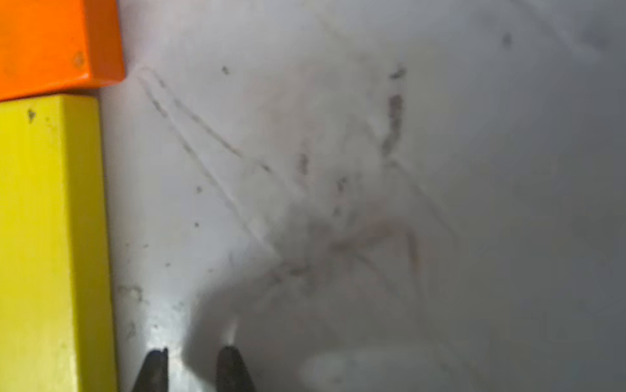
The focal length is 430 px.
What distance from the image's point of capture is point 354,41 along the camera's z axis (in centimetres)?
8.7

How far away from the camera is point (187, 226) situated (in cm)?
9.8

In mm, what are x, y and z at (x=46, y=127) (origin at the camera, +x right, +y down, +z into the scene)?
(-59, -14, 85)

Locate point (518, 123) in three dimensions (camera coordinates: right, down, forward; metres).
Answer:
(0.033, -0.012, 0.085)

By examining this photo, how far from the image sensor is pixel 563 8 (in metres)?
0.081

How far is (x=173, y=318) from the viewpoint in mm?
103

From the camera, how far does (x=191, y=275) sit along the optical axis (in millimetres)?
100

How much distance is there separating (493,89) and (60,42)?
8.5 cm

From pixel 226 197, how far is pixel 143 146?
24 mm

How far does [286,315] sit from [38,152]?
64mm

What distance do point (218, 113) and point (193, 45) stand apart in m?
0.016

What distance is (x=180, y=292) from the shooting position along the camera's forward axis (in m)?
0.101

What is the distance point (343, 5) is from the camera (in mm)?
86

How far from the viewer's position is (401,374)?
96 millimetres

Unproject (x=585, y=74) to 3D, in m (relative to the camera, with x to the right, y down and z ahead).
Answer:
(0.042, -0.019, 0.083)

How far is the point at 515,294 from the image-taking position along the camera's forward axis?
3.55 inches

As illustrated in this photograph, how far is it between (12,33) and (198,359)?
8.4 cm

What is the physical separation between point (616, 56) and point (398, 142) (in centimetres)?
3.4
